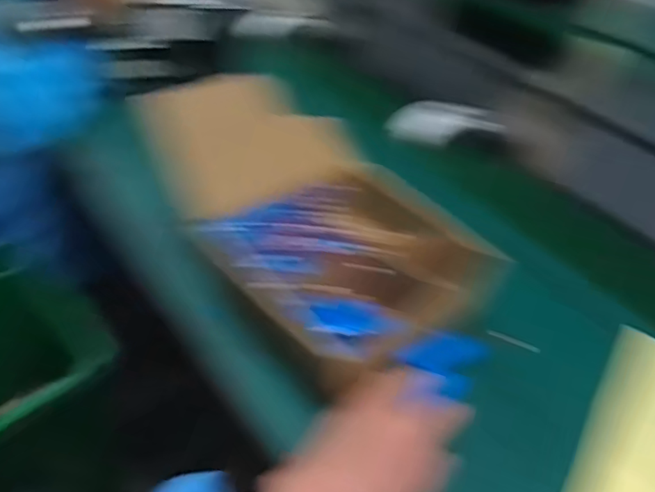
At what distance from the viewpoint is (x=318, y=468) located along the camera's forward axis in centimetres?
35.1

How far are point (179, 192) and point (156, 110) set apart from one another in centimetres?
8.5

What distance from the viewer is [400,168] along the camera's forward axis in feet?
4.490

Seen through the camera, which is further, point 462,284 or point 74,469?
point 74,469

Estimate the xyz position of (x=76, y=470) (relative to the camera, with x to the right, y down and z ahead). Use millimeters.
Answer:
(-534, 479, 1078)

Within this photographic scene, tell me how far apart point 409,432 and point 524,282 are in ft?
0.874

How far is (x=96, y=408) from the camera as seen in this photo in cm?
110.5

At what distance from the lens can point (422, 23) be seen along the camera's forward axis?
185.5 centimetres

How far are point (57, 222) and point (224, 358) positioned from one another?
2.007ft

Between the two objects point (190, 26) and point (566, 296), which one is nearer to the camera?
point (566, 296)

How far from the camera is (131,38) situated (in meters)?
0.714

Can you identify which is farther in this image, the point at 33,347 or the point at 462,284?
the point at 33,347

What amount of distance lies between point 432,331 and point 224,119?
11.94 inches

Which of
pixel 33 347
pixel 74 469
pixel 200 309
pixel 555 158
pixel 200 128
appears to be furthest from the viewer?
pixel 555 158

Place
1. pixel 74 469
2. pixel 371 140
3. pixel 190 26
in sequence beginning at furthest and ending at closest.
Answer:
1. pixel 371 140
2. pixel 74 469
3. pixel 190 26

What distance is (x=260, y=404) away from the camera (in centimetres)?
42.1

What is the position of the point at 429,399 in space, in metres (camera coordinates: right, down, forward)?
(0.080, 0.120, 0.395)

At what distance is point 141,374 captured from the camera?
116.1 cm

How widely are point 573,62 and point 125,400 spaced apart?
1.324 metres

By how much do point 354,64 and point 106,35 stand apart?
0.724 m

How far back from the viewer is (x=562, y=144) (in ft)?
3.923

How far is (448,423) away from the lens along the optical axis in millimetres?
378

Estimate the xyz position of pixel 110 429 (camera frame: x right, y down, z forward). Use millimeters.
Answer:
(-481, 407, 1125)
